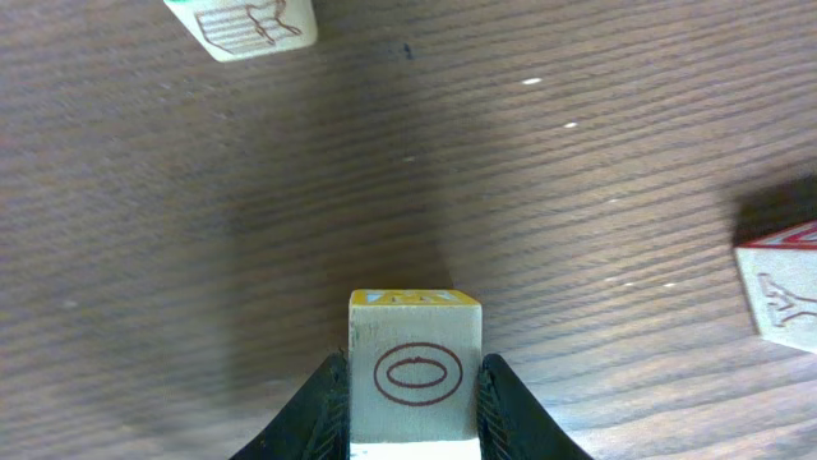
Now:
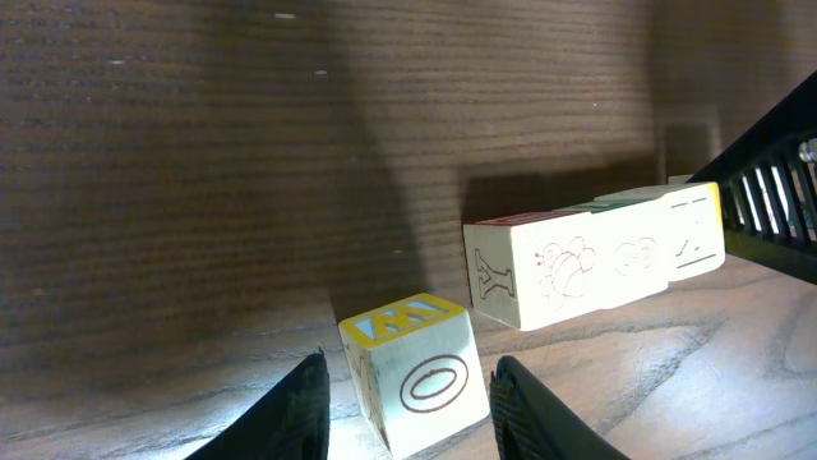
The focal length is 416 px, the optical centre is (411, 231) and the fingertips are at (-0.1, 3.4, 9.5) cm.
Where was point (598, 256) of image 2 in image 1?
out of view
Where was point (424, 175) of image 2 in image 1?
[683, 203]
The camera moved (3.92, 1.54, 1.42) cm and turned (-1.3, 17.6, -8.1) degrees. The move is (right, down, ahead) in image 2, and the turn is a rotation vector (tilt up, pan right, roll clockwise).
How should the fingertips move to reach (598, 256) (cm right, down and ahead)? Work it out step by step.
In image 1: out of view, so can't triangulate
Depth by eye: about 12.6 cm
Right of the camera = (x - centre x) * depth / focal length = (598 - 411) * 12.6 / 416 = 5.7 cm
Down from the camera = (y - centre y) * depth / focal length = (256 - 231) * 12.6 / 416 = 0.8 cm
From the fingertips = (right, down, depth) - fingertips = (5.7, 0.8, 12.6) - (-0.1, 3.4, 9.5) = (5.8, -2.6, 3.1) cm
Between the fingers? no
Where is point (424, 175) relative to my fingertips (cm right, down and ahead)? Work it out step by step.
In image 1: (683, 203)
Lens distortion: small
Corrected for the turn = (683, 203) rotated by (1.3, -17.6, 8.1) degrees = (529, 223)
Shift in x = 529 - 424 = 105 px
Pixels from centre = 529 - 411 = 118 px
Depth = (focal length * move right - pixels from centre * move ahead) / shift = (416 * 3.92 - 118 * 1.42) / 105 = (1630.72 - 167.56) / 105 = 1463.16 / 105 = 13.9 cm
Right of the camera = (x - centre x) * depth / focal length = (424 - 411) * 13.9 / 416 = 0.4 cm
Down from the camera = (y - centre y) * depth / focal length = (175 - 231) * 13.9 / 416 = -1.9 cm
From the fingertips = (right, down, depth) - fingertips = (0.4, -1.9, 13.9) - (-0.1, 3.4, 9.5) = (0.5, -5.3, 4.4) cm
Between the fingers? no
